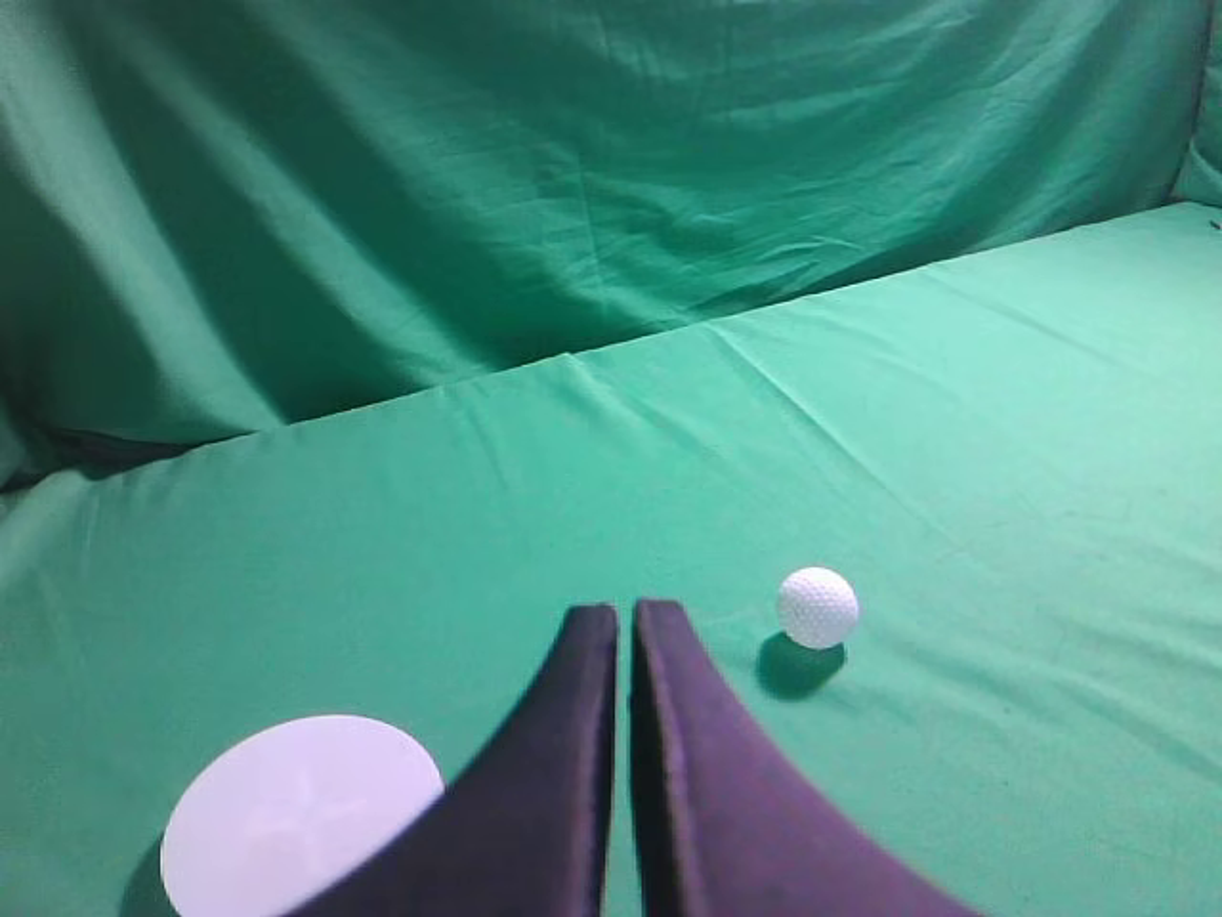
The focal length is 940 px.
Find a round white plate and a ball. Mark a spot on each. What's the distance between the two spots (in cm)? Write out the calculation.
Round white plate: at (308, 797), depth ≈ 42.6 cm
Ball: at (816, 606), depth ≈ 46.1 cm
Offset across the image ≈ 25.0 cm
Depth offset = 46.1 - 42.6 = 3.5 cm
Straight-line distance = sqrt(offset across the image^2 + depth offset^2) = sqrt(25.0^2 + 3.5^2) = 25.2 cm
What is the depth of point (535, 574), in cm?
56.0
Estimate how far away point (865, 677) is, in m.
0.462
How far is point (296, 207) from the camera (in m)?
0.703
